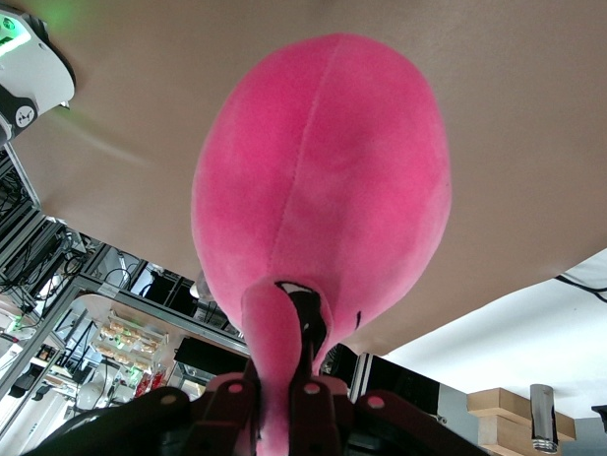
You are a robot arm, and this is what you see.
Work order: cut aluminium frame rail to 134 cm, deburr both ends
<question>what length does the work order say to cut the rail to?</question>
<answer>The rail should be cut to 134 cm.</answer>
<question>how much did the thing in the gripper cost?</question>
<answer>can't tell from a photo</answer>
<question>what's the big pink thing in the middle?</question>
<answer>It looks like a plush toy with a seam down its body.</answer>
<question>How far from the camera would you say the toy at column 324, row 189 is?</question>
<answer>approx. 6.8 inches</answer>
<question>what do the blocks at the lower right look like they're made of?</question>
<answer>They look like light-coloured wood.</answer>
